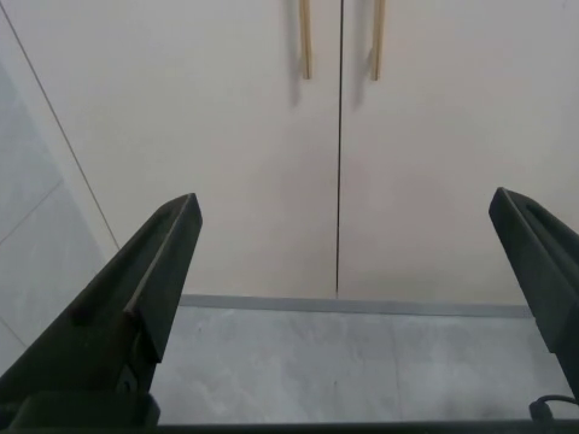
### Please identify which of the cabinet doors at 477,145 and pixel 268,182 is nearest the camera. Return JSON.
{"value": "cabinet doors at 477,145"}

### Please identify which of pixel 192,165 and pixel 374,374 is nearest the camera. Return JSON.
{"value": "pixel 192,165"}

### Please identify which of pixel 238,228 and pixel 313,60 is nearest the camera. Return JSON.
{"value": "pixel 313,60"}

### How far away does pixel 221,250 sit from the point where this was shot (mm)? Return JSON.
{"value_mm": 696}

